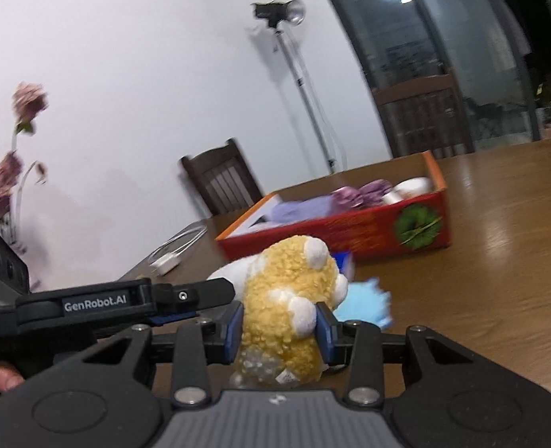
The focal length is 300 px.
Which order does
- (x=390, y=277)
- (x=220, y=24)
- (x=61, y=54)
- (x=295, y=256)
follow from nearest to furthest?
(x=295, y=256) < (x=390, y=277) < (x=61, y=54) < (x=220, y=24)

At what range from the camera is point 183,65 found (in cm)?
117.1

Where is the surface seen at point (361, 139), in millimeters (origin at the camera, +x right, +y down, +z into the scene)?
(583, -581, 1919)

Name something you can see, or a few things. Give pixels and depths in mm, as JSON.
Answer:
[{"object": "light stand", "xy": [278, 15], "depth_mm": 1491}, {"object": "yellow plush toy", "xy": [289, 281], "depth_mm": 134}]

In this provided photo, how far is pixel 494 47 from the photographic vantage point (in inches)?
56.60

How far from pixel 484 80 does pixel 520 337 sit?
2.276m

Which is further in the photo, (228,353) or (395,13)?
(395,13)

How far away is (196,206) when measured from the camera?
1.116 metres

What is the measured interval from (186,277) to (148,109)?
0.732 m

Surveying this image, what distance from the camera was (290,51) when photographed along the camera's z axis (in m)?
1.767

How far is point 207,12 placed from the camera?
1.395 metres

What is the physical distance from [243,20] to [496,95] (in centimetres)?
192.8

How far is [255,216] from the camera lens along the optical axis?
0.544 meters

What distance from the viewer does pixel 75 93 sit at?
2.318ft

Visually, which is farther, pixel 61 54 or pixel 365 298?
pixel 61 54

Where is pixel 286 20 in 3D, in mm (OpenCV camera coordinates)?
(65, -1248, 1498)

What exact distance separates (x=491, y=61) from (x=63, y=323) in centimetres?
252.4

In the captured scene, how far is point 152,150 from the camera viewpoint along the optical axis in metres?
0.964
